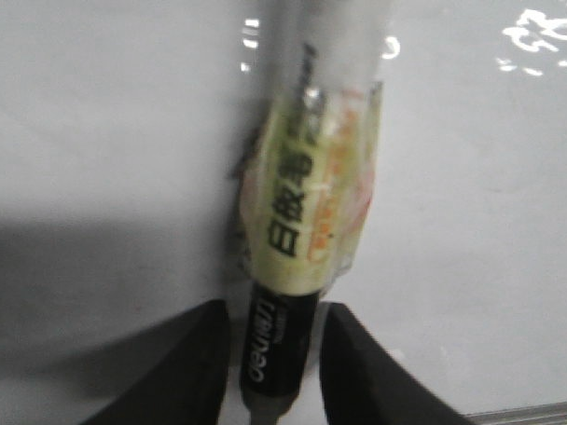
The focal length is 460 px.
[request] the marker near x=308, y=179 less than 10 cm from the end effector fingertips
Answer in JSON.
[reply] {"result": true}
